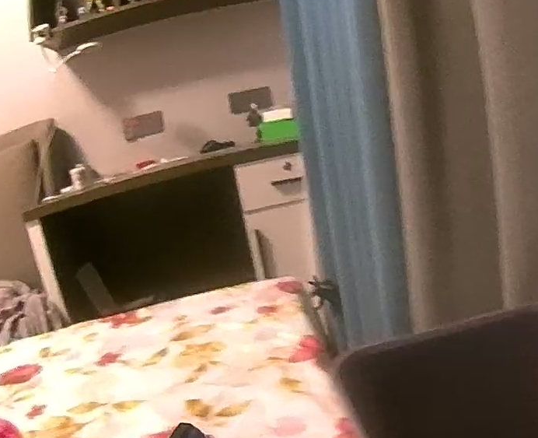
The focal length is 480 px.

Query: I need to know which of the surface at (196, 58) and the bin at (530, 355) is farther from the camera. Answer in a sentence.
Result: That would be the surface at (196, 58).
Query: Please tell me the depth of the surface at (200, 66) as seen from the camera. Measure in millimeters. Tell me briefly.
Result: Roughly 1966 mm from the viewpoint.
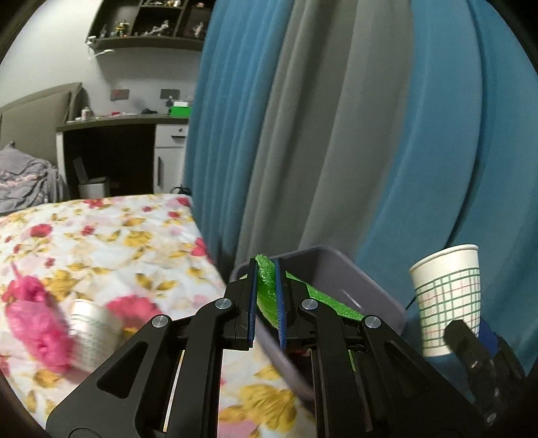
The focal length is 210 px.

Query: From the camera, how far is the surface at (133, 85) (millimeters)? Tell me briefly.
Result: 1174 mm.
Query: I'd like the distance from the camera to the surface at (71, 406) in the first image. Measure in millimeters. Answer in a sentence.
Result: I'd say 469 mm.
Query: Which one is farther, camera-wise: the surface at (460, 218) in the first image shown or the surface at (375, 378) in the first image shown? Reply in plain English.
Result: The surface at (460, 218) in the first image shown, by depth.
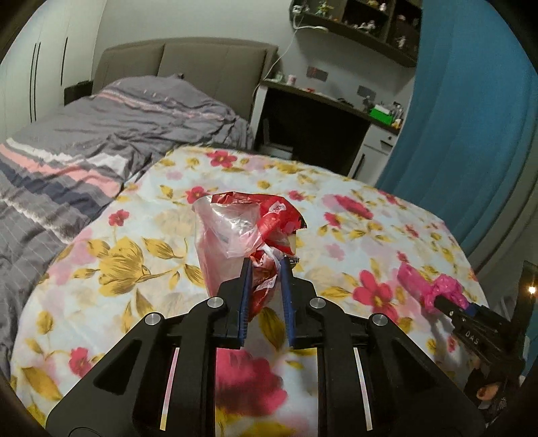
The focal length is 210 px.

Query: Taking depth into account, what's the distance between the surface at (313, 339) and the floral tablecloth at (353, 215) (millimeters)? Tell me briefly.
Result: Best guess: 326 mm.
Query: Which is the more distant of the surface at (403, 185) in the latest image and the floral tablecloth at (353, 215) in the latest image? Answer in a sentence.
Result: The surface at (403, 185) in the latest image is the more distant one.
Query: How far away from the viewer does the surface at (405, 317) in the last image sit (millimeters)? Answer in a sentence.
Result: Its depth is about 194 mm.
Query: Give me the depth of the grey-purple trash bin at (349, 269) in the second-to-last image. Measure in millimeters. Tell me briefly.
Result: About 361 mm from the camera.
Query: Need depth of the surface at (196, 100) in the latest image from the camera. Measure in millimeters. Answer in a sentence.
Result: The camera is 1151 mm from the surface at (196, 100) in the latest image.
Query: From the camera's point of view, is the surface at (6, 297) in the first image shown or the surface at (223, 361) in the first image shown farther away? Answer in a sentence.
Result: The surface at (6, 297) in the first image shown lies farther out.
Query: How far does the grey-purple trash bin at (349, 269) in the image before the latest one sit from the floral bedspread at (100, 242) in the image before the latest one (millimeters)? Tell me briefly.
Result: ~489 mm
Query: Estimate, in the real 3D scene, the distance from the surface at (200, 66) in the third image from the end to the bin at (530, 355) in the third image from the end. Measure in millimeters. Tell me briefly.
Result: approx 1845 mm
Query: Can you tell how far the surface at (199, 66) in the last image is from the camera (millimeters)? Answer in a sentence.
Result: The camera is 1176 mm from the surface at (199, 66) in the last image.
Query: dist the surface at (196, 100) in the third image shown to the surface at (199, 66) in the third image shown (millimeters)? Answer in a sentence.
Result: That's roughly 360 mm.
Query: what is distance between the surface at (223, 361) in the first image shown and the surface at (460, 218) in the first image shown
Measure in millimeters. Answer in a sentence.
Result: I'd say 290 mm.
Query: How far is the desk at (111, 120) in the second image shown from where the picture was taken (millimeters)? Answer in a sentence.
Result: That's 873 mm.
